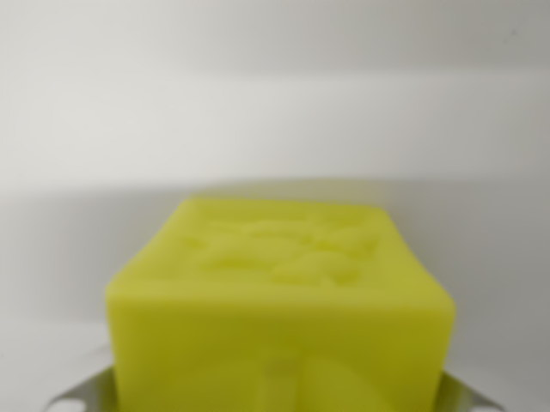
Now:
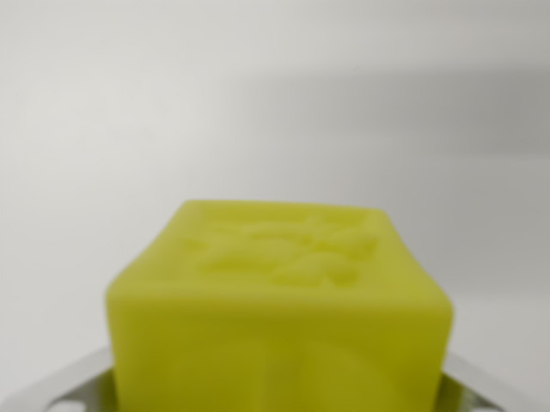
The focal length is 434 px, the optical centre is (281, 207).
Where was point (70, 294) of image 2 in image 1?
out of view
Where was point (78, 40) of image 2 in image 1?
out of view
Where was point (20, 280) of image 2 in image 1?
out of view
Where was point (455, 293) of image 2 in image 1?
out of view
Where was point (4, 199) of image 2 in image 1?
out of view
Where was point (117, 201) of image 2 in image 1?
out of view
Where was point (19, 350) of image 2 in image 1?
out of view
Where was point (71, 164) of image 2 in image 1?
out of view
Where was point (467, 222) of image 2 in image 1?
out of view
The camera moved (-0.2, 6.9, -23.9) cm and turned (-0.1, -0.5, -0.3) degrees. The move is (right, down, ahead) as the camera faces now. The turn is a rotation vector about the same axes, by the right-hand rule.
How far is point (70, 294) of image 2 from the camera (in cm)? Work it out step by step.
Match in image 1: out of view, so can't triangulate
Depth ≈ 40.5 cm
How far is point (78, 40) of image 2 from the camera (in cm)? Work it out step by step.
Match in image 1: out of view, so can't triangulate
Depth ≈ 34.3 cm
